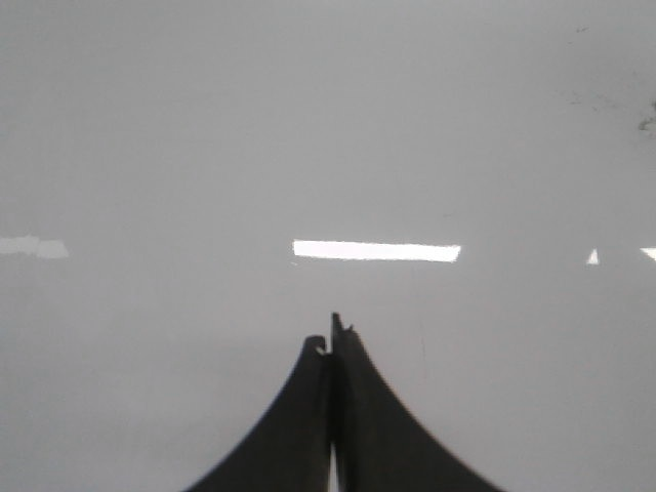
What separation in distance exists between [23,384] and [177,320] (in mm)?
116

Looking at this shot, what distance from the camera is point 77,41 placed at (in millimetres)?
396

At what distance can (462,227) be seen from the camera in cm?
37.0

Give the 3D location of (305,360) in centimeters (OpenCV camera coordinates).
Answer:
(-0.4, 2.4, 9.8)

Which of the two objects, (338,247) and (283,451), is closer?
(283,451)

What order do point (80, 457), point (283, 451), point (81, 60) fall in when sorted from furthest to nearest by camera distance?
point (81, 60)
point (80, 457)
point (283, 451)

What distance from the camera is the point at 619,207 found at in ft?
1.217

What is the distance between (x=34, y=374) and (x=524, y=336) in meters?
0.346

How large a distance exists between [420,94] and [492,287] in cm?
15.4

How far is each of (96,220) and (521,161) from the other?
0.317 metres

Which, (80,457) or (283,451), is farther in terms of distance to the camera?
(80,457)

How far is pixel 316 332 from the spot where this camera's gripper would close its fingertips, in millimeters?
247

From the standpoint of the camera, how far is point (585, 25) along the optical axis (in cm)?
39.2

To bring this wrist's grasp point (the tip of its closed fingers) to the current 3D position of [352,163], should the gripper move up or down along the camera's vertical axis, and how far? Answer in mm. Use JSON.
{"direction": "up", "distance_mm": 85}

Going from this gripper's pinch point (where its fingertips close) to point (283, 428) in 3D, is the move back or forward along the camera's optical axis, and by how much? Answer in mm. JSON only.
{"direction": "back", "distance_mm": 41}

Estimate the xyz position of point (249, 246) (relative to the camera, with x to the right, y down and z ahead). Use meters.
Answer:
(-0.055, 0.009, 0.370)

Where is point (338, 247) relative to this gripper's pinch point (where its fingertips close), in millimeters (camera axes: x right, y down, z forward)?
(7, -22, 252)

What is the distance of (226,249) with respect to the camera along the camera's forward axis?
0.370 m

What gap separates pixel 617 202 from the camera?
0.371m

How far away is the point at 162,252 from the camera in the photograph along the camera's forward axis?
37.0 centimetres

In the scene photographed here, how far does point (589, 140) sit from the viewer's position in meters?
0.379

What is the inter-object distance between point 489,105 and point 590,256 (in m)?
0.133

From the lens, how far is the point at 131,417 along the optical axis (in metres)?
0.355

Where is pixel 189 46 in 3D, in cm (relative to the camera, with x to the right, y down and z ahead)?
(-10.5, -14.6, 39.4)

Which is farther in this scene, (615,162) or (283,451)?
(615,162)

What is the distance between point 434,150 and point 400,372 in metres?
0.165

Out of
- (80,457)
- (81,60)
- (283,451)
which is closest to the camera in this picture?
(283,451)
